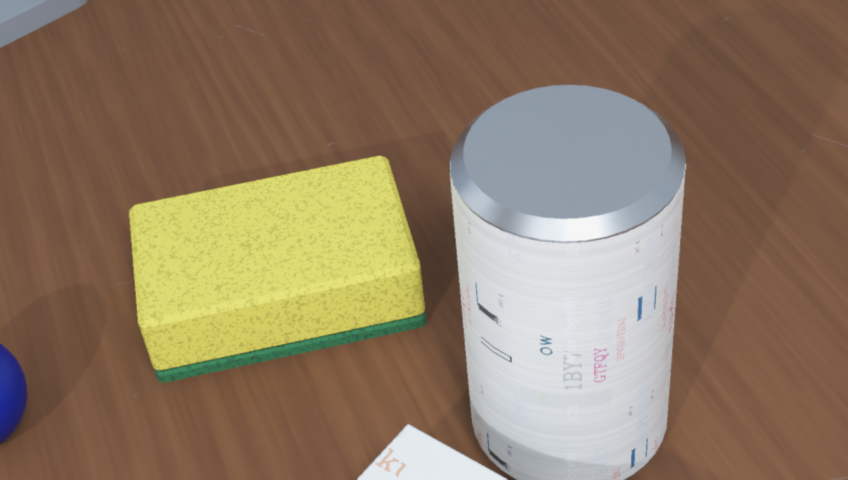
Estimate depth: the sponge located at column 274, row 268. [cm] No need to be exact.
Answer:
48 cm.
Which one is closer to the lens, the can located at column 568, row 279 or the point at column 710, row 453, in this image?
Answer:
The can located at column 568, row 279.
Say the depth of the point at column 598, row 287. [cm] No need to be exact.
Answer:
37 cm.
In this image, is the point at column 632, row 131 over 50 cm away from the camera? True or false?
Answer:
False.
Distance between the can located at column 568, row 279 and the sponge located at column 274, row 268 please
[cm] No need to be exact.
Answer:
15 cm.
